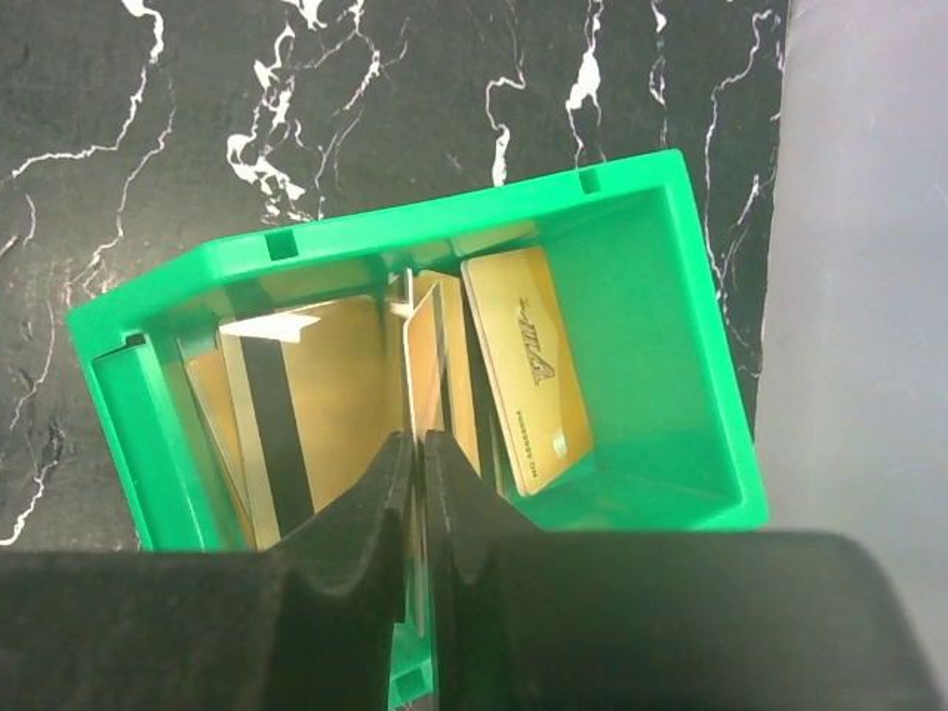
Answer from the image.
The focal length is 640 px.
The sideways correction needed to align the end effector with the green bin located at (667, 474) is 9 centimetres to the right.
Along the camera's viewing axis, the green bin is 22 centimetres out.
